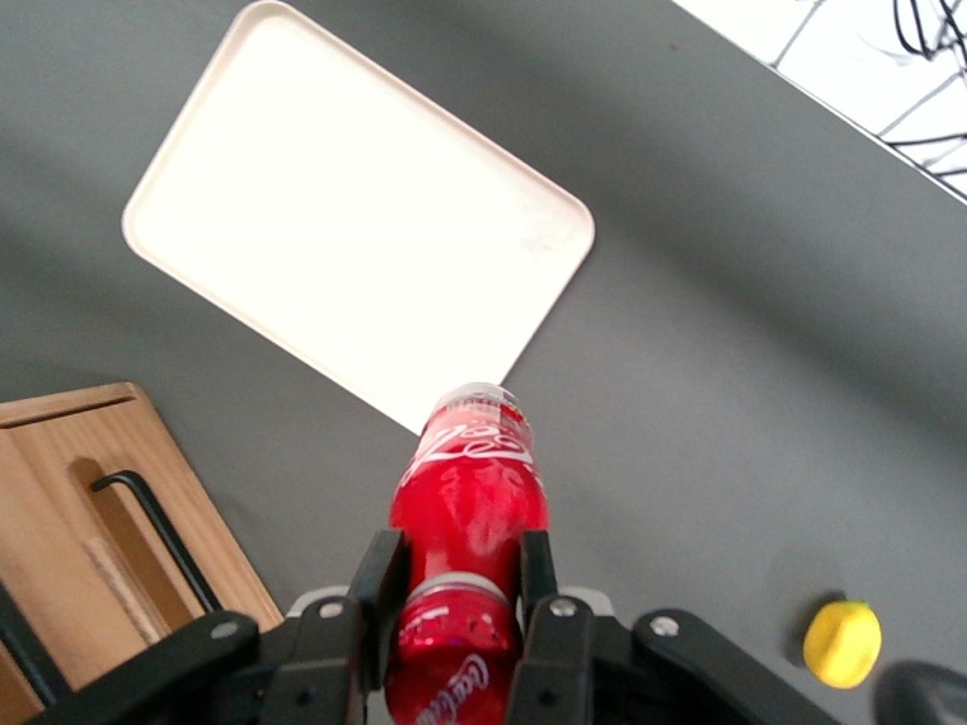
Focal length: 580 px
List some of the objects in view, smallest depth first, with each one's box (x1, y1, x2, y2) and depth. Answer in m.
- wooden drawer box: [0, 384, 281, 725]; 0.404 m
- yellow plastic lemon: [802, 601, 882, 689]; 0.544 m
- white rectangular tray: [124, 2, 594, 432]; 0.545 m

